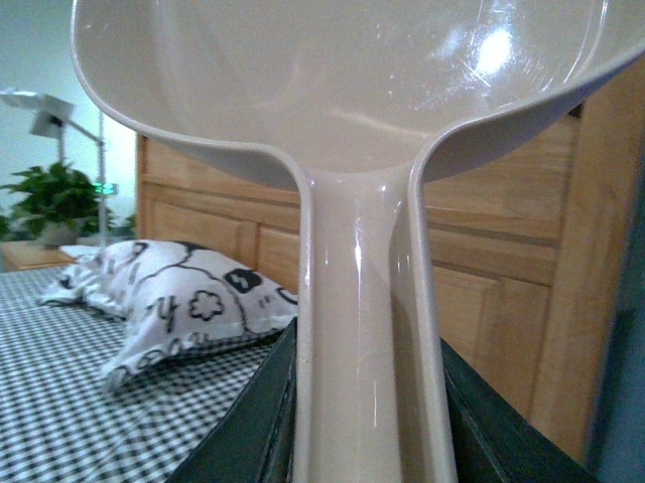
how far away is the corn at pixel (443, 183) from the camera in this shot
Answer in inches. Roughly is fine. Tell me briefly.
The camera can't see the corn from here.
Where in the image do you see the pinkish-beige dustpan, and how far from the camera (in inches)?
(353, 90), 7 in
What is the distance between the camera and point (122, 414)? Answer in inches. Roughly is fine. Tell me briefly.
The distance between the lens and point (122, 414) is 22 in.
Would you say point (164, 86) lies more than 20 in from where the camera is? (Y/N)
N
